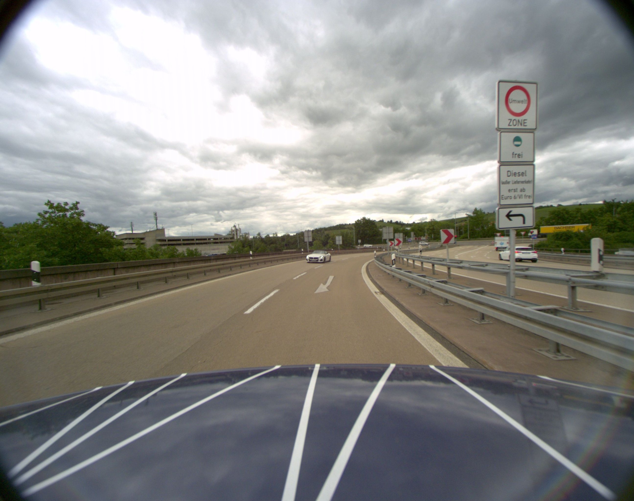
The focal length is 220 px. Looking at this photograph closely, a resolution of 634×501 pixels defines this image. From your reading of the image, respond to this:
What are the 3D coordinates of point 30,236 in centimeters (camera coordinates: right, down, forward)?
(-1876, -109, 1454)

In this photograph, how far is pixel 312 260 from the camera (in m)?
21.7

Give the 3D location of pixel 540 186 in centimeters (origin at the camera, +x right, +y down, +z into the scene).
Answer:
(399, -119, 400)

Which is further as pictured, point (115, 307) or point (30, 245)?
point (30, 245)

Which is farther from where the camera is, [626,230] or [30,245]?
[626,230]

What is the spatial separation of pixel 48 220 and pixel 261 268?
15.6 meters

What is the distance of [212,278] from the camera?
11909 millimetres

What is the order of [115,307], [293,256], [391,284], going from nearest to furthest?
[115,307], [391,284], [293,256]

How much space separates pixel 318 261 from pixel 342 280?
10.6m

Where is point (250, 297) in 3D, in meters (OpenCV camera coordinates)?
(-2.32, 1.54, 7.64)

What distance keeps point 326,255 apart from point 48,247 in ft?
68.0

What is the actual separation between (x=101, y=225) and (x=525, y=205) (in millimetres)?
24013

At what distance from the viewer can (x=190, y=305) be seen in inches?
264

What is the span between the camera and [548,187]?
12.7 ft

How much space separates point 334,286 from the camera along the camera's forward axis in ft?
31.7

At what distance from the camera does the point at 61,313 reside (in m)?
5.68

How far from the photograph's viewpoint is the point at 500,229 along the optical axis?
13.1ft

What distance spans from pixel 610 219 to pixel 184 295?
271 feet

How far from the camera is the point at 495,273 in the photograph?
5.45 metres

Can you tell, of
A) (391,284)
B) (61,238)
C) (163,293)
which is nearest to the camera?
(163,293)

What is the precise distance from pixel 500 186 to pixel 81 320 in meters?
9.39

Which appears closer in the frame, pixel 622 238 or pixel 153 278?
pixel 153 278

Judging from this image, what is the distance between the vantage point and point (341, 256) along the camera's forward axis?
33.2 metres
